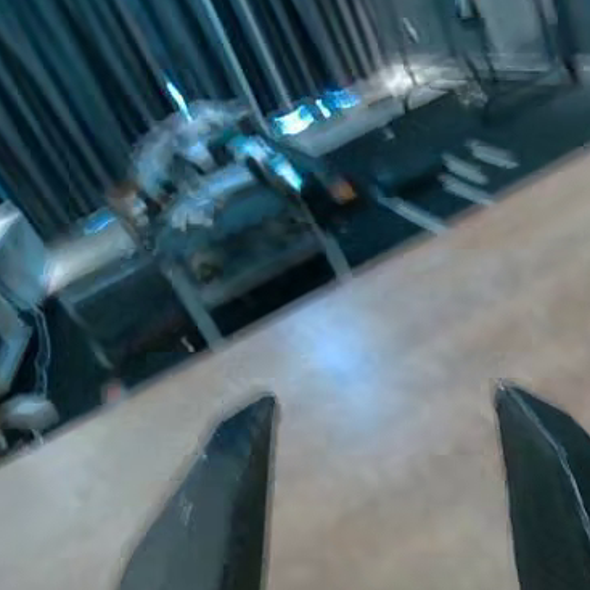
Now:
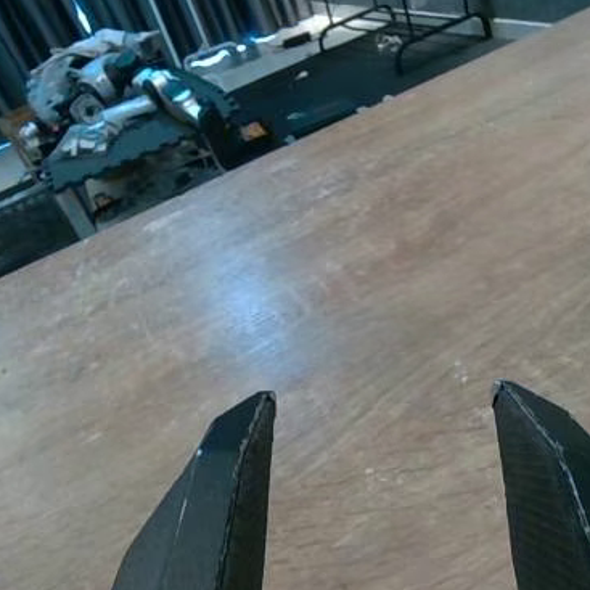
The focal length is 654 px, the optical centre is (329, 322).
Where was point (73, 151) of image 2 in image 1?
[182, 228]
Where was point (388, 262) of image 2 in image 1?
[578, 384]
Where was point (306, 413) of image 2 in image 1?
hidden
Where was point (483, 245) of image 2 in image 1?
out of view
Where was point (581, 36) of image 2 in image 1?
out of view
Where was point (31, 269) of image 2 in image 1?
[192, 377]
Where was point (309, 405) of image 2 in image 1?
hidden
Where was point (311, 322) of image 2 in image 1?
hidden
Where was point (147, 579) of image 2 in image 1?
on the gripper
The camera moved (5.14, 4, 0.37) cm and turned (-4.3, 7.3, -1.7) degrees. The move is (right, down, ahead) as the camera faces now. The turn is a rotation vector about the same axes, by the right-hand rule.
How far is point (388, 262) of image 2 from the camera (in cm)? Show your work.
Match in image 1: (578, 384)
Lens distortion: small
With the camera's turn undone = (578, 384) rotated by (4.3, -7.3, 1.7) degrees = (485, 339)
Disparity in x = 485 - 388 = 97 px
Pixels from centre = 485 - 329 = 156 px
Depth = (focal length · move right - pixels from centre · move ahead) / disparity = (654 · 5.14 - 156 · 0.37) / 97 = (3361.56 - 57.72) / 97 = 3303.84 / 97 = 34.1 cm
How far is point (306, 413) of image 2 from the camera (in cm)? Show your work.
Match in image 1: hidden, so can't triangulate
Depth by eye ≈ 26.0 cm
